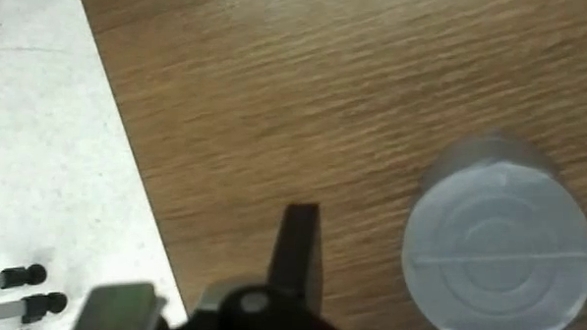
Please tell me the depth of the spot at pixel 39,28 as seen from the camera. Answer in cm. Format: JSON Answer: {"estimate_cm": 108.5}
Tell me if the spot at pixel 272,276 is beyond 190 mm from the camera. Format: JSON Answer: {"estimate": false}
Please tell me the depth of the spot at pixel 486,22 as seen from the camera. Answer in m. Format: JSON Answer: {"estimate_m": 0.217}
